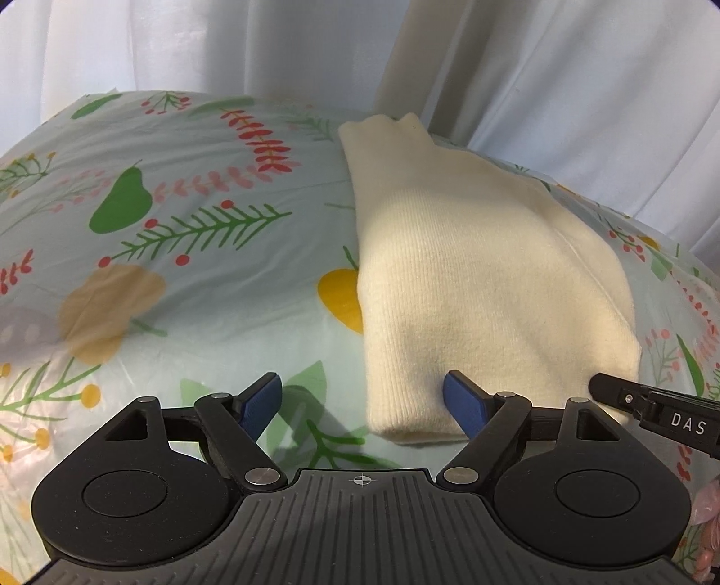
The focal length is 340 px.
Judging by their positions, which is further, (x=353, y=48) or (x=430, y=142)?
(x=353, y=48)

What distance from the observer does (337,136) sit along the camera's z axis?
0.327m

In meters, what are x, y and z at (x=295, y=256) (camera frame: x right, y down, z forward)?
(-0.043, -0.027, 0.221)

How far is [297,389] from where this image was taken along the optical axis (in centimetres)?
16.7

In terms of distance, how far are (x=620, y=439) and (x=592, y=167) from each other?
1.675ft

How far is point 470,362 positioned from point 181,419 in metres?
0.124

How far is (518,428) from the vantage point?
0.077 meters

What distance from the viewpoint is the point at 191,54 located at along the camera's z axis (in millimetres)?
329

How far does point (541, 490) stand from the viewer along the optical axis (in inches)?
2.02

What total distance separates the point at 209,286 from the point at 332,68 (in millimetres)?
317

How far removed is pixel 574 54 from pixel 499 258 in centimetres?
34.8

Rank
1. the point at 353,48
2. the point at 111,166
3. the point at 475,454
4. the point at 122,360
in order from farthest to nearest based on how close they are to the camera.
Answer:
the point at 353,48, the point at 111,166, the point at 122,360, the point at 475,454

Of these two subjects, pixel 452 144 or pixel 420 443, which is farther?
pixel 452 144

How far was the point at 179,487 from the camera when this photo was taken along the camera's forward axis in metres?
0.052

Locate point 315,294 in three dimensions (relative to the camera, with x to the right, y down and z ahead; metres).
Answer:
(-0.027, -0.001, 0.205)

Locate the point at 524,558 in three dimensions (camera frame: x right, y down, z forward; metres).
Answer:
(0.026, 0.041, 0.036)

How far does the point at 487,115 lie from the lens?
380 mm

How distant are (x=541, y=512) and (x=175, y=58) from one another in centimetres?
55.6

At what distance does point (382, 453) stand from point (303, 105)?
0.372 m

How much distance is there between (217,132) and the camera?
293 millimetres

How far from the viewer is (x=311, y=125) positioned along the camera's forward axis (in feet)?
1.064

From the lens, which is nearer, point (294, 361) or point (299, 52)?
point (294, 361)

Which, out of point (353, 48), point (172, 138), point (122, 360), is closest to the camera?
point (122, 360)
